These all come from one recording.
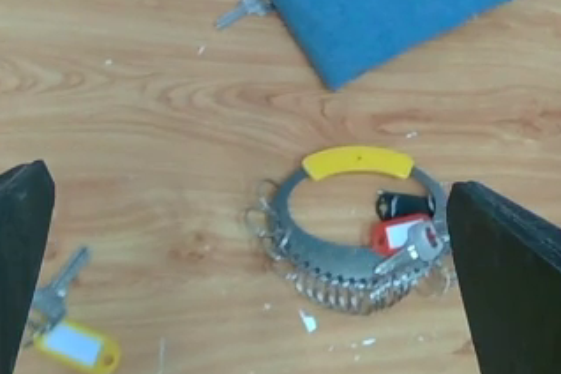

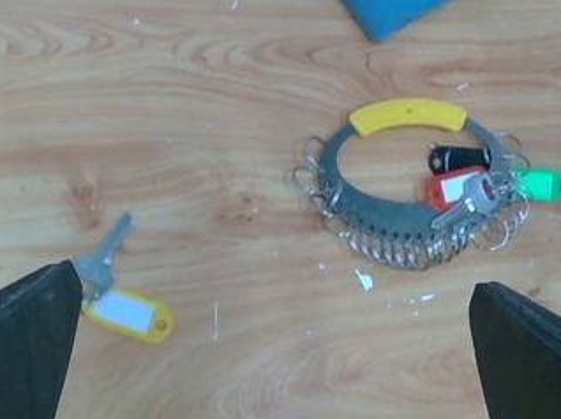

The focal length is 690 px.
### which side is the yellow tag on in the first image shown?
left

